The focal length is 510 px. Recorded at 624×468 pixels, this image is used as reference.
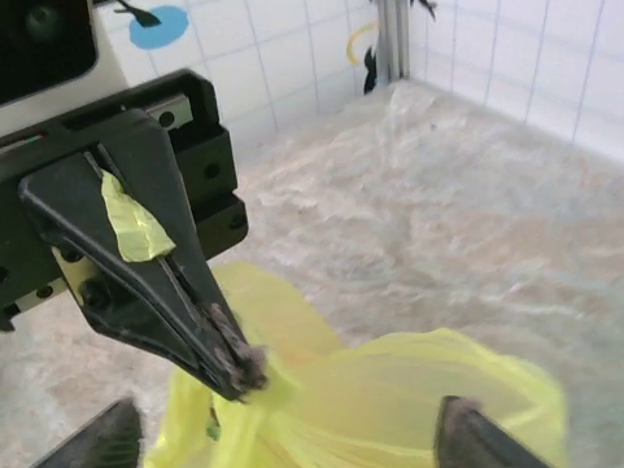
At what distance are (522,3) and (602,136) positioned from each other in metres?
0.194

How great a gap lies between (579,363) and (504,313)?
0.073 meters

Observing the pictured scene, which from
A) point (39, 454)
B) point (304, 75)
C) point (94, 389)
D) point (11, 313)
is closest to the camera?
point (11, 313)

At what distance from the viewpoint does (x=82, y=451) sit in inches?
2.72

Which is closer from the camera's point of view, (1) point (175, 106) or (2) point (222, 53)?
(1) point (175, 106)

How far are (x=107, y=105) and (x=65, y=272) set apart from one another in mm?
56

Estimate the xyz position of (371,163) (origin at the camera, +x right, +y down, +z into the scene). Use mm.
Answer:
(78, -93, 685)

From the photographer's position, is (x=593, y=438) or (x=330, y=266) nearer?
(x=593, y=438)

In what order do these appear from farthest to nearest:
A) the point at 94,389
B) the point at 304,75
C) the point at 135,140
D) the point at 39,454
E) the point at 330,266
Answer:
the point at 304,75
the point at 330,266
the point at 94,389
the point at 39,454
the point at 135,140

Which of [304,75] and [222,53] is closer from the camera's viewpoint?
[222,53]

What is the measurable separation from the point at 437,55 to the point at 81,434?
847mm

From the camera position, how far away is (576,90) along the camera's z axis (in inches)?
25.36

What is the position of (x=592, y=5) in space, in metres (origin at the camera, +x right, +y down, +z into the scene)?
(0.310, -0.253, 0.582)

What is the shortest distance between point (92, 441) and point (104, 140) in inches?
3.72

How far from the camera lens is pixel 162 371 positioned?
473 millimetres

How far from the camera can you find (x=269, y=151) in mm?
751

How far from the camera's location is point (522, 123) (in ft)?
2.314

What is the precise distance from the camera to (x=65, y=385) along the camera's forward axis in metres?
0.475

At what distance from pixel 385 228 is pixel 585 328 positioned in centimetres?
22.1

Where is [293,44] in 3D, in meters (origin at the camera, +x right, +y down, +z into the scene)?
(-0.029, -0.296, 0.794)

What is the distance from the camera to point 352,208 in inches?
24.41

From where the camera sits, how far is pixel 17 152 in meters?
0.140

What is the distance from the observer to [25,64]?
11.9 centimetres
